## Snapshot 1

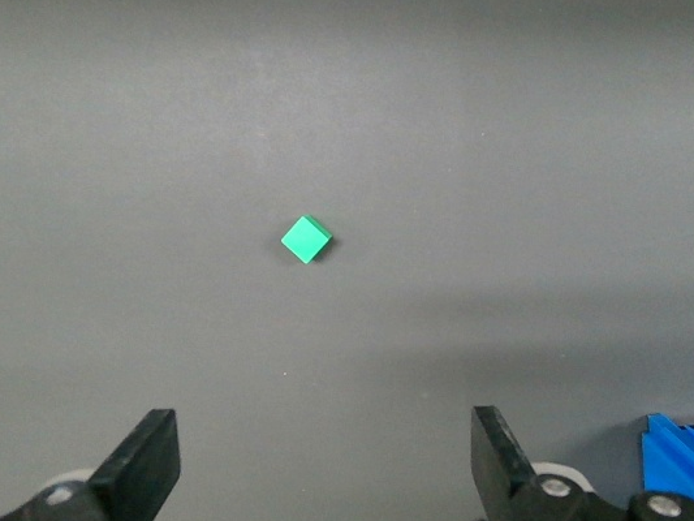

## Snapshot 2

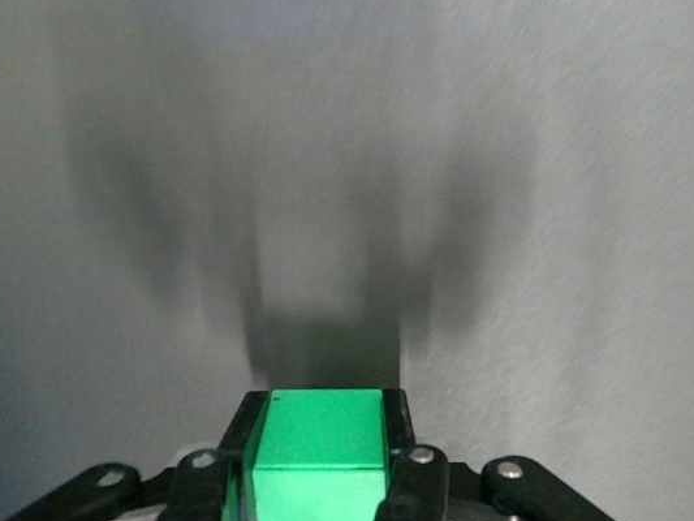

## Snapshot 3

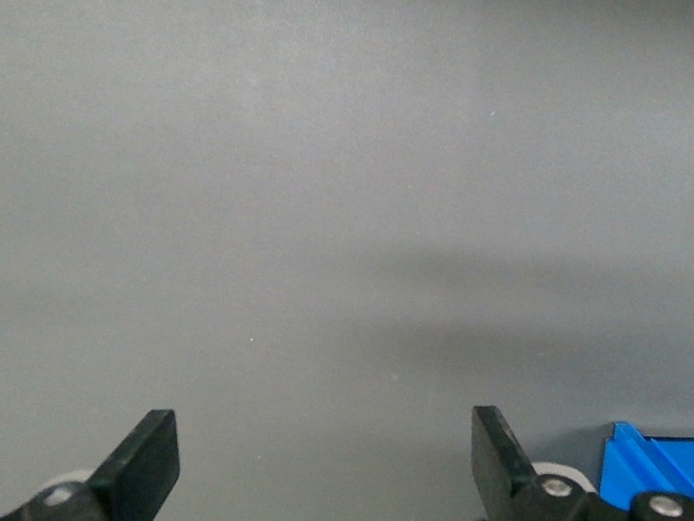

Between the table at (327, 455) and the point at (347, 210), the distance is 279 mm.
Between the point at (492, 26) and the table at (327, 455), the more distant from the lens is the table at (327, 455).
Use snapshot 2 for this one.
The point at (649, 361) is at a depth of 155 mm.
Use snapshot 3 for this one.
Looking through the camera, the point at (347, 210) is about 510 mm away.
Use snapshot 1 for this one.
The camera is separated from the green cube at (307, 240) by 524 mm.
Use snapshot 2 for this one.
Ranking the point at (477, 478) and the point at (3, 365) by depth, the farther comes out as the point at (3, 365).
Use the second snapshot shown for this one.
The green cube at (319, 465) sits 126 mm from the camera.
